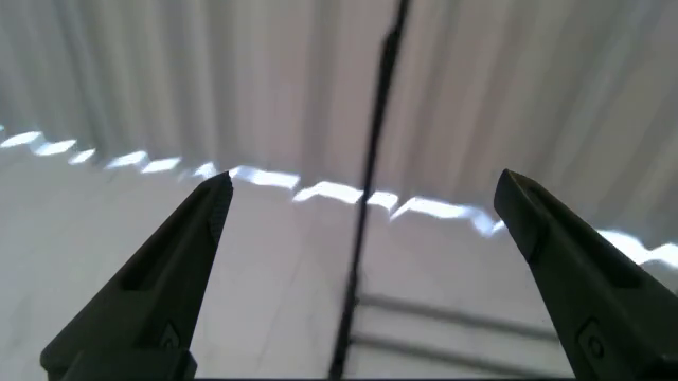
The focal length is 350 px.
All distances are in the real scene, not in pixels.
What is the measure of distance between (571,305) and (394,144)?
1.26 m

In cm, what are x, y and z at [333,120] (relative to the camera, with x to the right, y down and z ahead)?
(-2.1, -29.0, 140.0)

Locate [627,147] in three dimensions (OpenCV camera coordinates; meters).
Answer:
(1.055, -0.160, 1.247)

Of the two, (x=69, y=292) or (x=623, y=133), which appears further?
(x=623, y=133)

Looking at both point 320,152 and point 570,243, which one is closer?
point 570,243

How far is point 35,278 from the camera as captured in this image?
0.96 metres

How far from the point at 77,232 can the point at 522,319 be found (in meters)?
1.45

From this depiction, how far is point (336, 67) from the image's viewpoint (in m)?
1.29

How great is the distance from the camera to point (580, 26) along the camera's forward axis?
3.541 ft

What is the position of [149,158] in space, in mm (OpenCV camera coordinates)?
(-852, -150, 1543)

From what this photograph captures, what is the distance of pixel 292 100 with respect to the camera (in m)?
1.38

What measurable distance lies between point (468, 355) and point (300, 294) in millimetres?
486

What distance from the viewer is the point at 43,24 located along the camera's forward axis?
4.344ft

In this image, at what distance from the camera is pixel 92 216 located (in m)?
1.21

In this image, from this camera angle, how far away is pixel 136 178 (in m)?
1.43

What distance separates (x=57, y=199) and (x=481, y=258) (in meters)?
1.58

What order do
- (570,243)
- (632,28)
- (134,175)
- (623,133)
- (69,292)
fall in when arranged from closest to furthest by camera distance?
(570,243) → (69,292) → (632,28) → (623,133) → (134,175)

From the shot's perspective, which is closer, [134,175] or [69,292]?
[69,292]

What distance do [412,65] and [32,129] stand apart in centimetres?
175.6

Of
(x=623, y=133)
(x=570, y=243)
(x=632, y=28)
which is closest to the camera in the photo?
(x=570, y=243)

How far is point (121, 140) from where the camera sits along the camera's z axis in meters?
1.51

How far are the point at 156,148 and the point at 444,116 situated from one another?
1239 millimetres

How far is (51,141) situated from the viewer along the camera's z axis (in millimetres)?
1592
